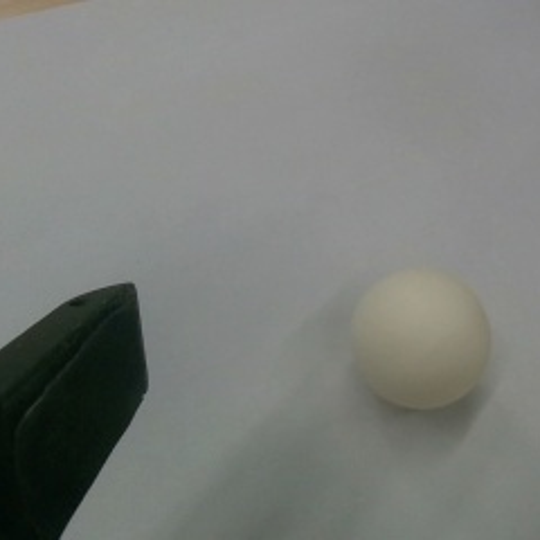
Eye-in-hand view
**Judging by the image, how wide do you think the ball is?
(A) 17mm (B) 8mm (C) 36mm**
C

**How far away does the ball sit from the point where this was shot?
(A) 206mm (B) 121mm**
B

